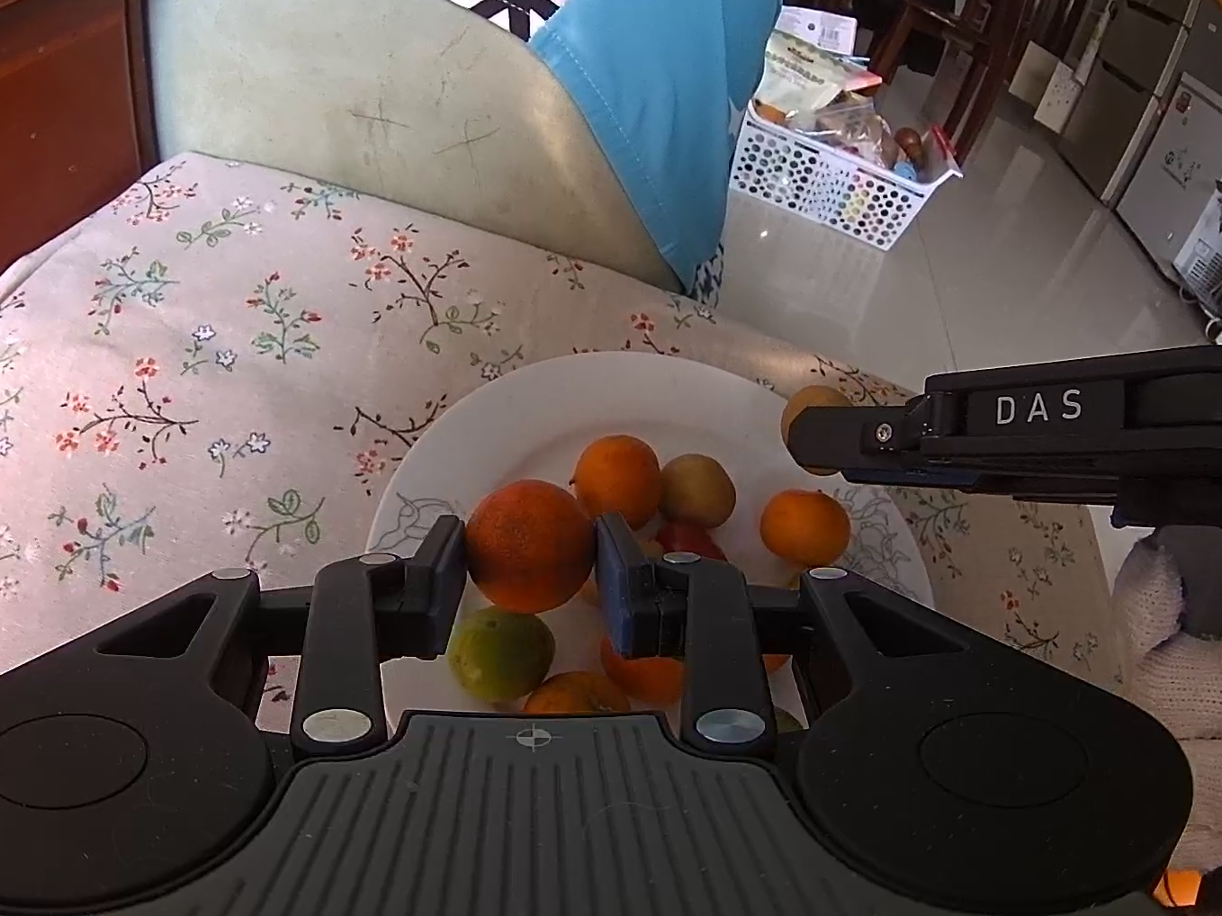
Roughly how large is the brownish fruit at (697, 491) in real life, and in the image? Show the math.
Physical span ≈ 2.3 cm
Endpoints: (689, 521), (707, 456)
Span in the image = sqrt((707 - 689)^2 + (521 - 456)^2) = 67 px
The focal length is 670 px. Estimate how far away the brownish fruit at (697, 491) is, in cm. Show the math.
Distance from the camera = focal length * physical span / span in the image = 670 * 2.3 / 67 = 23.0 cm
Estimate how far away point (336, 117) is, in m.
0.32
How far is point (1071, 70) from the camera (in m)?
2.28
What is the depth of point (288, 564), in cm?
20.5
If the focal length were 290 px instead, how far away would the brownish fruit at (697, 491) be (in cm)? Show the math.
Distance from the camera = focal length * physical span / span in the image = 290 * 2.3 / 67 = 10.0 cm
